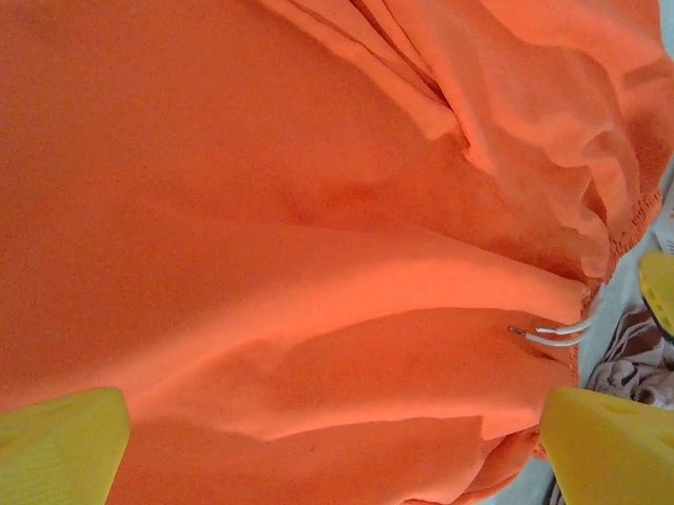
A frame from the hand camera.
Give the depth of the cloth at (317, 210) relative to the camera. Looking through the camera, the cloth at (317, 210) is about 19.4 cm away.
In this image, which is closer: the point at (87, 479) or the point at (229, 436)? Between the point at (87, 479) and the point at (229, 436), the one closer to the camera is the point at (87, 479).
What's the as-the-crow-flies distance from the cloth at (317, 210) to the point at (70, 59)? From the cloth at (317, 210) to the point at (70, 59) it is 10.9 cm.
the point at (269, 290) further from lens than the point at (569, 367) nope
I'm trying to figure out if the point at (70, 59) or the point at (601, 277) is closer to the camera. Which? Measured from the camera, the closer of the point at (70, 59) and the point at (601, 277) is the point at (70, 59).
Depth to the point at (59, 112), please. The point at (59, 112) has a depth from the camera of 13.8 cm.
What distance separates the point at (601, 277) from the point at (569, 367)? Taking depth into account, the point at (601, 277) and the point at (569, 367) are 8.3 cm apart.
